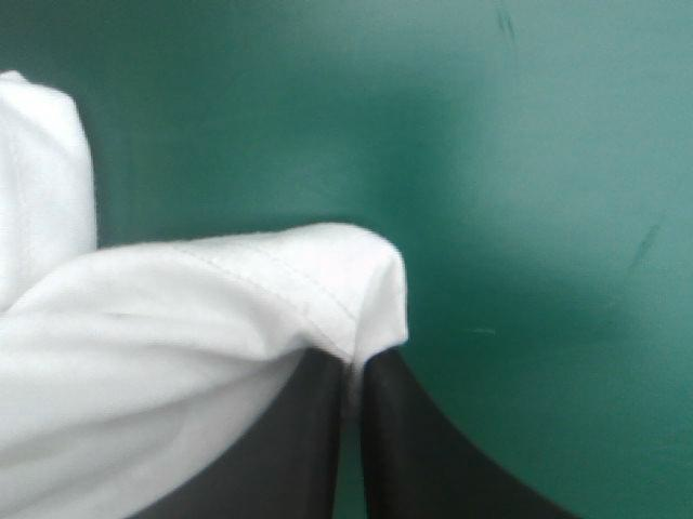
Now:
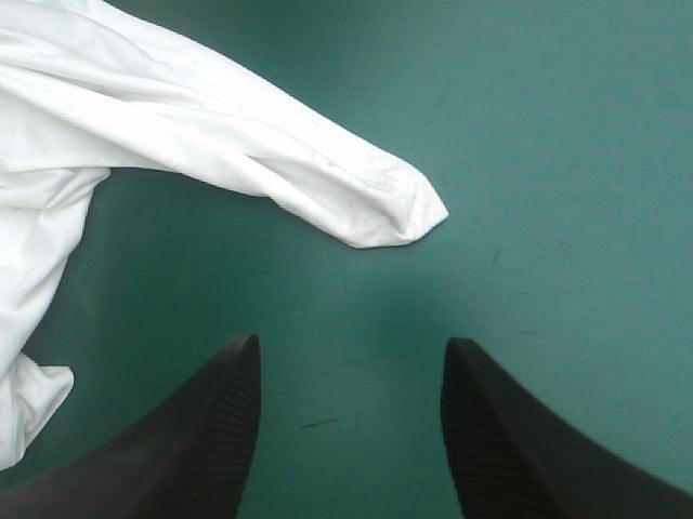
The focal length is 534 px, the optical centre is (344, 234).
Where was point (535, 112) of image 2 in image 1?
out of view
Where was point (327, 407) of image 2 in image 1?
out of view
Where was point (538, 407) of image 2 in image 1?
on the gripper
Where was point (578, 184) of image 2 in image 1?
out of view
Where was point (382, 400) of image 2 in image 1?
out of view
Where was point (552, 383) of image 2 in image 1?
out of view
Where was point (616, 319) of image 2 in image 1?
out of view
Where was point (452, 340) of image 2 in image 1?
on the gripper
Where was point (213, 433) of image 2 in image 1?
on the gripper
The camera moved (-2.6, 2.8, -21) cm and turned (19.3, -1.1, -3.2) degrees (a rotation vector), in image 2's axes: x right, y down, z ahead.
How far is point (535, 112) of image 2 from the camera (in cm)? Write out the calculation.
In image 1: out of view, so can't triangulate
Depth ≈ 31.2 cm
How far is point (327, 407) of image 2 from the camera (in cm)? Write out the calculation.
In image 1: out of view, so can't triangulate
Depth ≈ 31.2 cm
